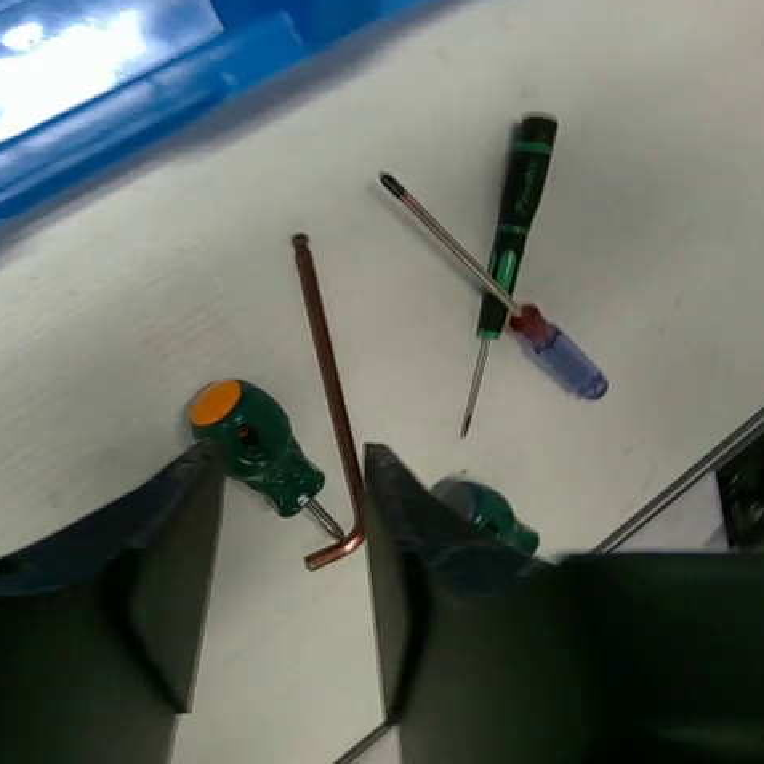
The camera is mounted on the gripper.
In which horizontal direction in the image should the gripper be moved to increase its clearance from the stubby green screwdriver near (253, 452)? right
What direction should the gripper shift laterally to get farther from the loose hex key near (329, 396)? left
